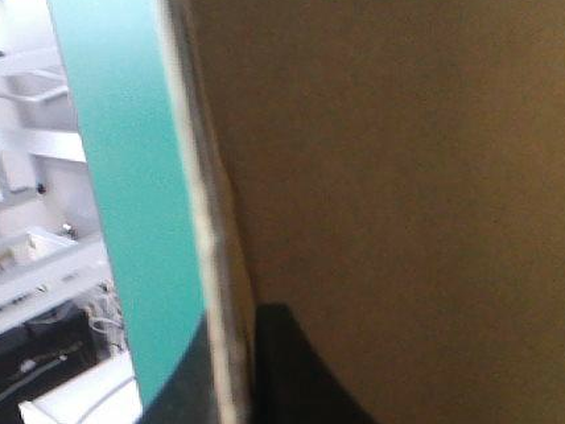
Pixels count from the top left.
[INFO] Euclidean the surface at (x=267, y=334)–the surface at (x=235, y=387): 1.4 cm
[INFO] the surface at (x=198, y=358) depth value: 9.6 cm
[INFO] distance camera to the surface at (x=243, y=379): 10.2 cm
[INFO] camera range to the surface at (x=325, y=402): 8.5 cm
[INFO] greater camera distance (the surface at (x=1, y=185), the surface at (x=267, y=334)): the surface at (x=1, y=185)
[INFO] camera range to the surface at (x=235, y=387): 9.1 cm
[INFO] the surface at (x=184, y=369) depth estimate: 9.3 cm
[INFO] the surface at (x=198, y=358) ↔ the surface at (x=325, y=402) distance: 2.1 cm
